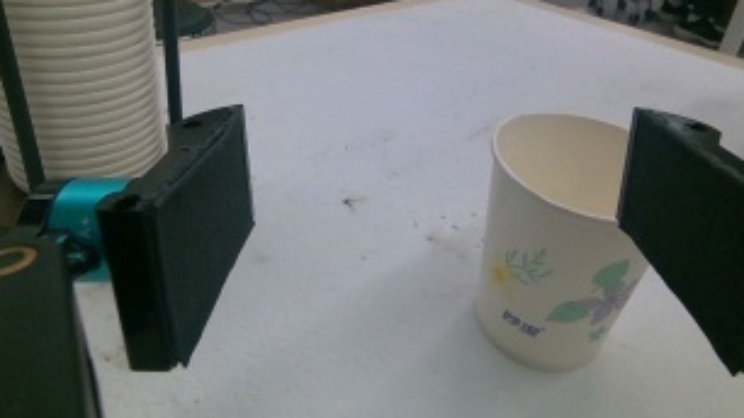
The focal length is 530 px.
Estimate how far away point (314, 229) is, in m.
0.264
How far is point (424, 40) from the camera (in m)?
0.535
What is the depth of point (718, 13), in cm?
287.2
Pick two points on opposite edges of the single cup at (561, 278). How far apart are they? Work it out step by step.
Actual size ≈ 9.9 cm
Opposite edges: (552, 371), (579, 117)
Apparent size = √((579 − 552)² + (371 − 117)²) = 255 px
